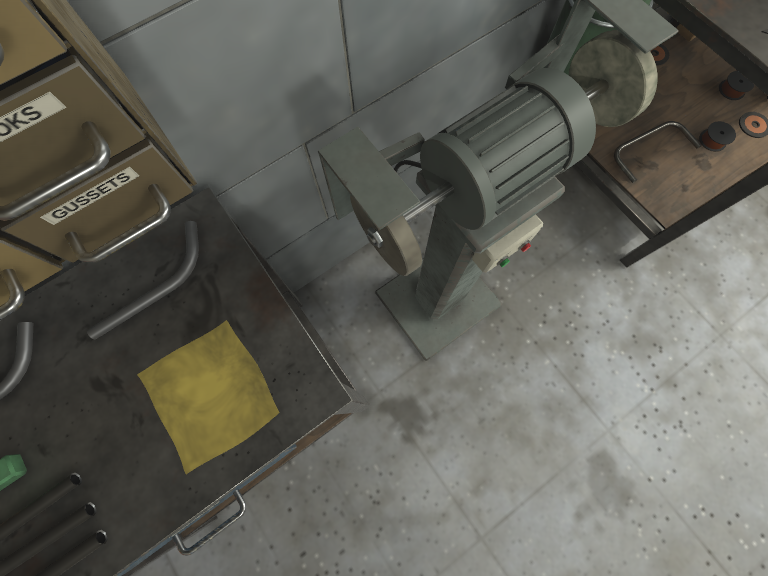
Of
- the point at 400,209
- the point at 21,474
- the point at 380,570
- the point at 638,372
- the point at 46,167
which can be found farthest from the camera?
the point at 638,372

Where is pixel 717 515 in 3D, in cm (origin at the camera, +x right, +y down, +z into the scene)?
(115.0, 78.5, 141.2)

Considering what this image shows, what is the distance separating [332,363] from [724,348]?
149.6 cm

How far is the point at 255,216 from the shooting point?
1.06m

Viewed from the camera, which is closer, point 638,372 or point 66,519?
point 66,519

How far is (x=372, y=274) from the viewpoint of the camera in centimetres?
167.4

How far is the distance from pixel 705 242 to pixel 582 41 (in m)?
1.17

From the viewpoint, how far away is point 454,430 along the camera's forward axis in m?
1.50

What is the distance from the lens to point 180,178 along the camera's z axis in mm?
487

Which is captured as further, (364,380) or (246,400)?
(364,380)

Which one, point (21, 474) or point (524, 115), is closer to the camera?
point (524, 115)

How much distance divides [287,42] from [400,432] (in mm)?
1261

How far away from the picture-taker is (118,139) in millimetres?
399

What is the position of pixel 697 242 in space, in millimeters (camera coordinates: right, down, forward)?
(1301, -189, 1699)

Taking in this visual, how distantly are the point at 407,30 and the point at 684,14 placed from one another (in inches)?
27.63

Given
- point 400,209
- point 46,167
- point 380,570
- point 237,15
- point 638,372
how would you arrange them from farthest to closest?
1. point 638,372
2. point 380,570
3. point 237,15
4. point 400,209
5. point 46,167

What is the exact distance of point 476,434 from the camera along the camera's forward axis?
1495 mm

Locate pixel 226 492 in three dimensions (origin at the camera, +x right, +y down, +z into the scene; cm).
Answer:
(-25.9, 33.6, 67.4)

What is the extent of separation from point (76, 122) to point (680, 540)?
192.5 cm

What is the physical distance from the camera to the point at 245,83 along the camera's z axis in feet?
2.35

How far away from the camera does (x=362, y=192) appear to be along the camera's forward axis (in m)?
0.56

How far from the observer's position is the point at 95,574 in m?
0.64

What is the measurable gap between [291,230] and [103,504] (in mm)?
791
